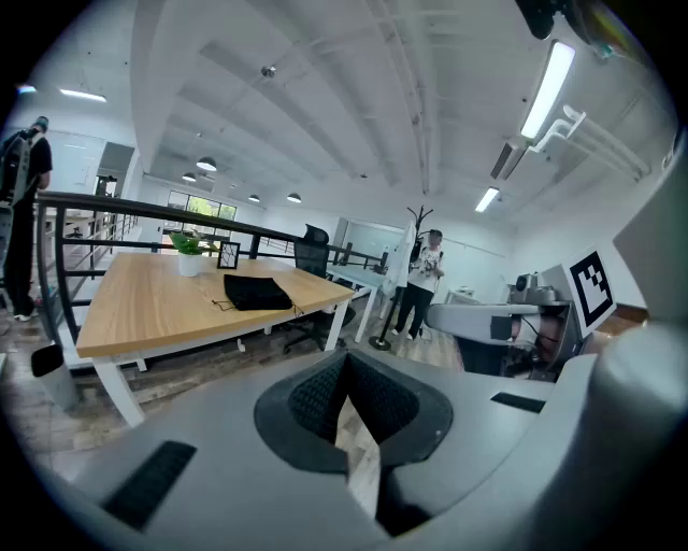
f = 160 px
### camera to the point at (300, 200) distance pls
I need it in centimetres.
About 531.4cm.

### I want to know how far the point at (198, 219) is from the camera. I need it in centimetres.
Somewhere near 82.1cm.

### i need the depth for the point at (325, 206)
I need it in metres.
Somewhere near 5.707m.

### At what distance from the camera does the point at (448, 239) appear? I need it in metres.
That's 4.308m.

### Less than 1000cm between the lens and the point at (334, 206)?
yes

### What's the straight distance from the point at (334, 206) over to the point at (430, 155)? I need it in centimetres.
358.6cm or so.

